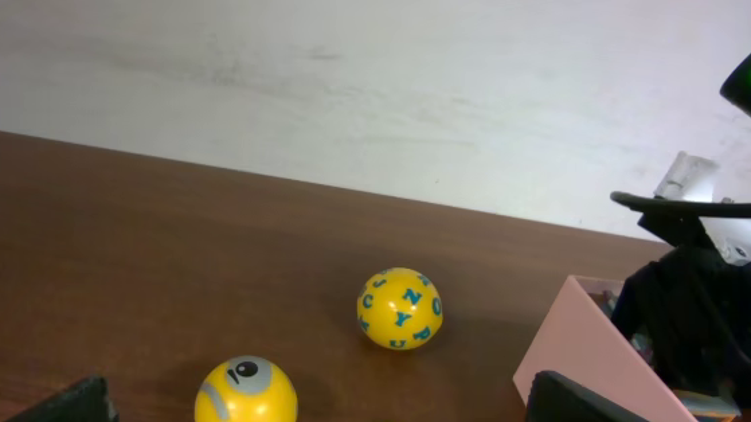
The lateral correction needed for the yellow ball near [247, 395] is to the left.
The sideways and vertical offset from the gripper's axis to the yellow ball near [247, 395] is 40 mm left and 100 mm down.
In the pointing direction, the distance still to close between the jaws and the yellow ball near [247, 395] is 98 mm.
